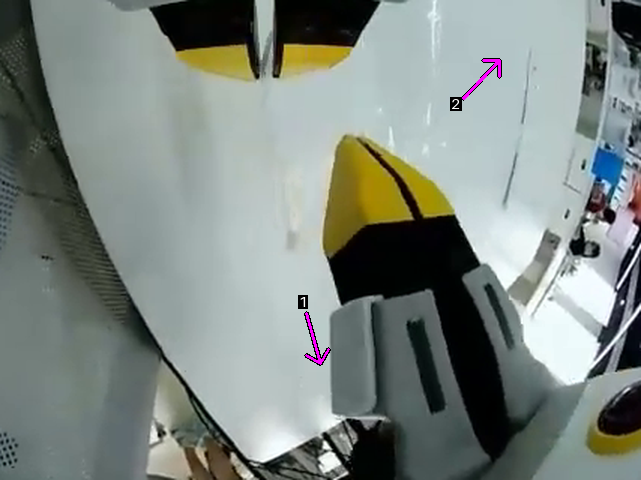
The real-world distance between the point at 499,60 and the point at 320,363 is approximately 0.462 m.
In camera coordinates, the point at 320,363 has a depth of 0.407 m.
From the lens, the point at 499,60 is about 0.310 m away.
